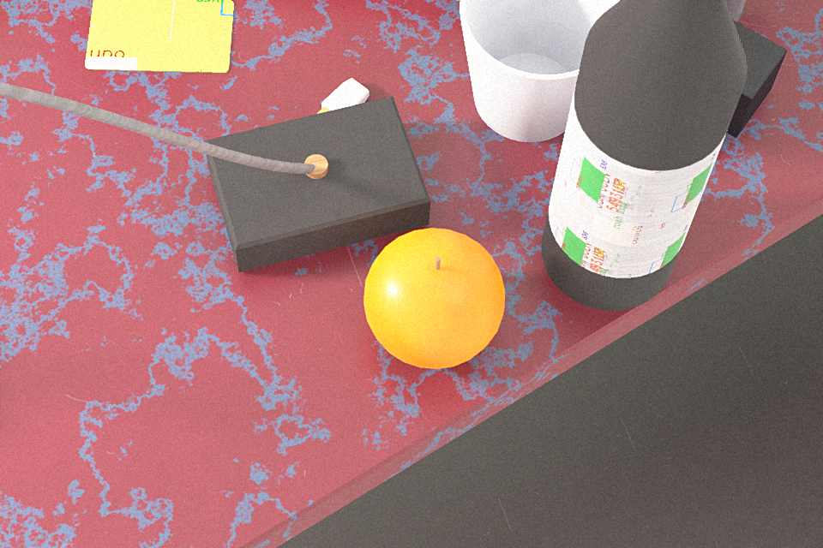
camera to the card at (160, 35) distance pls
(A) 94.2cm
(B) 54.1cm
-> (A) 94.2cm
Taking the point at (472, 274) as the reference, how far behind it is the point at (711, 288) in depth?
(A) 207.4cm
(B) 112.8cm
-> (B) 112.8cm
Of the cup at (528, 50) and the point at (652, 418), which one is farther from the camera?
(A) the cup at (528, 50)
(B) the point at (652, 418)
-> (B) the point at (652, 418)
Find the depth of the point at (448, 314).
(A) 79.2cm
(B) 45.8cm
-> (A) 79.2cm
distance the cup at (528, 50) and the card at (160, 35)
(A) 32.2cm
(B) 22.3cm
(C) 46.5cm
-> (B) 22.3cm
